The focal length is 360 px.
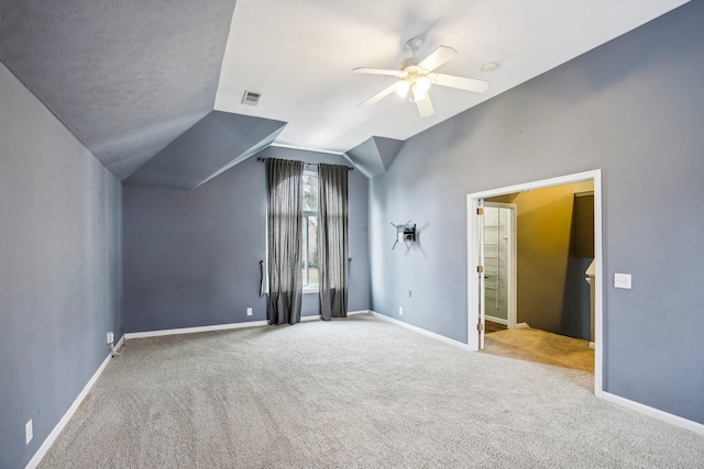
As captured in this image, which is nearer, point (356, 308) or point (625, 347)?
point (625, 347)

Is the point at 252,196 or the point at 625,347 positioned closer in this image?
the point at 625,347

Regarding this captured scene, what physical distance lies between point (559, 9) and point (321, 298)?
503cm

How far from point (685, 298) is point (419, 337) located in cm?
306

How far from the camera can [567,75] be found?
11.0 ft

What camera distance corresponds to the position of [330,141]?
19.0 feet

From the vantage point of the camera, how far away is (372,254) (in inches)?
264

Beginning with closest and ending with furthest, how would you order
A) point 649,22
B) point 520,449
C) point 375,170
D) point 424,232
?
point 520,449 < point 649,22 < point 424,232 < point 375,170

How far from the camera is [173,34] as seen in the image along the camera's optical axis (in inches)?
89.0

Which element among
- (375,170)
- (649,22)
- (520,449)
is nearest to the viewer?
(520,449)

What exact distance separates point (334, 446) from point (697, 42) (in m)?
3.77

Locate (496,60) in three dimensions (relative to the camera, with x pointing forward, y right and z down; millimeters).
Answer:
(3287, 1327, -1595)

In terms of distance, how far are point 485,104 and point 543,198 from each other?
2496 mm

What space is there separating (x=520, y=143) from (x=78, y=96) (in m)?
3.92

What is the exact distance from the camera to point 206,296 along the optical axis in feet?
18.4

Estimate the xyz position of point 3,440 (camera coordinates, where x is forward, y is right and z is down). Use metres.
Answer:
(1.82, -1.77, 1.05)

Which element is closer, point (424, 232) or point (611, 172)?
point (611, 172)

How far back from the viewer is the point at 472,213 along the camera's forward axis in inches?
175

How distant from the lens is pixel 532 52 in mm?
3141

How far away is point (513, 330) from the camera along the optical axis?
560 centimetres

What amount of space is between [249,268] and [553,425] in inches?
182

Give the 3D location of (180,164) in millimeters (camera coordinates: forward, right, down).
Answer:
(4820, -2302, -947)

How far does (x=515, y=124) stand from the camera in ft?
12.7
